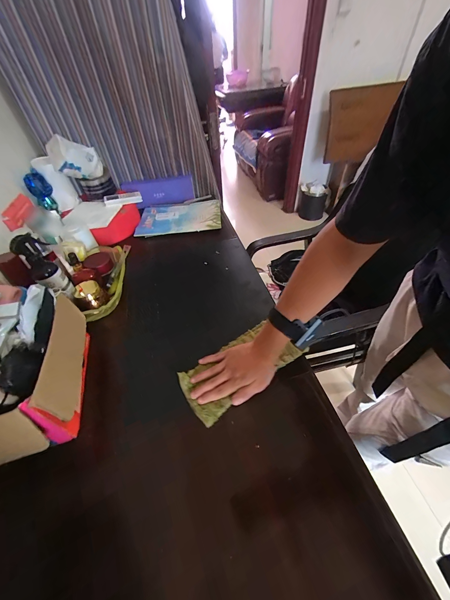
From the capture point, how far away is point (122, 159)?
1.021 meters

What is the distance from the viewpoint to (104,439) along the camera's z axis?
486 mm

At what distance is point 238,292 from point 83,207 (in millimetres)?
592

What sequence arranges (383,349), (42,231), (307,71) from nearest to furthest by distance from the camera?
(383,349) < (42,231) < (307,71)

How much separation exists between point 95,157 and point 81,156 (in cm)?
4.2

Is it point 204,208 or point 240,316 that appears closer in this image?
point 240,316

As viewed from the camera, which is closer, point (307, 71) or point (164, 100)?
point (164, 100)

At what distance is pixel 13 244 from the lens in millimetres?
449

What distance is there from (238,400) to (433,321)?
1.145 ft

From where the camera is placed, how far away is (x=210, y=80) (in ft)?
3.365

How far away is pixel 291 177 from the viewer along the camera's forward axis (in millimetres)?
2164

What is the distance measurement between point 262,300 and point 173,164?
607 mm

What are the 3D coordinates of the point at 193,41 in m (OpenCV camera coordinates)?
(-0.111, -0.897, 0.830)

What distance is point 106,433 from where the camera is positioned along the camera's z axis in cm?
49.6

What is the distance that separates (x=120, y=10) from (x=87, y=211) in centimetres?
50.2

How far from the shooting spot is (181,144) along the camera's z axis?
2.832 ft

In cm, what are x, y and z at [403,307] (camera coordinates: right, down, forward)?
(36.0, 1.5, 48.2)

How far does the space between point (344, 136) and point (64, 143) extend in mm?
1941

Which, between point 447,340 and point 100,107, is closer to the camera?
point 447,340

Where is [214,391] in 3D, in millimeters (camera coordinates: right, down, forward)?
(-20, 164, 429)

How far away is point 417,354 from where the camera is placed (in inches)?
16.89

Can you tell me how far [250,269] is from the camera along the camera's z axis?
2.450ft

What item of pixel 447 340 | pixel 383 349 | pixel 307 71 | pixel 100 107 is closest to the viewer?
pixel 447 340
